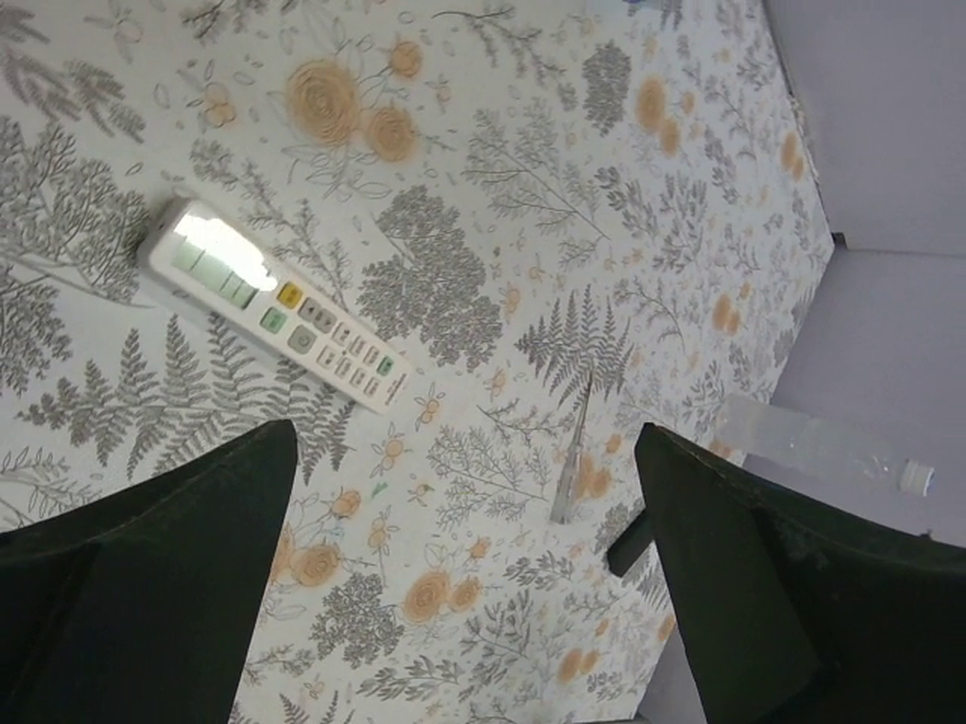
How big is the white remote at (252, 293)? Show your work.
Actual size: about 14.8 cm
Edges: (155, 223), (395, 398)
Size in the image = sqrt((395 - 155)^2 + (398 - 223)^2) = 297 px
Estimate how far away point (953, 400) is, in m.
0.728
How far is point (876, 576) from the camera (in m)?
0.062
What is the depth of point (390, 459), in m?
0.369
